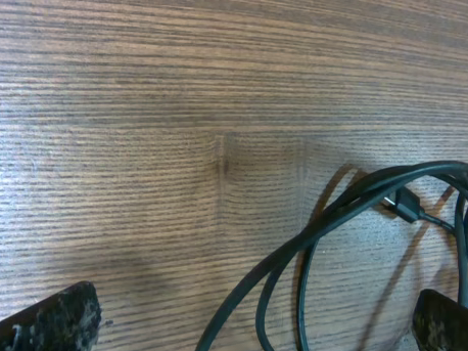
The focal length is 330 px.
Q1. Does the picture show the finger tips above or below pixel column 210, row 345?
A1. Above

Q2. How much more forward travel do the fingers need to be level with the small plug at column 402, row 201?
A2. 7.2 cm

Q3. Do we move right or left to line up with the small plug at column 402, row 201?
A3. Right

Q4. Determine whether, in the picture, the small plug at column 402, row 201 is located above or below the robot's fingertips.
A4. Above

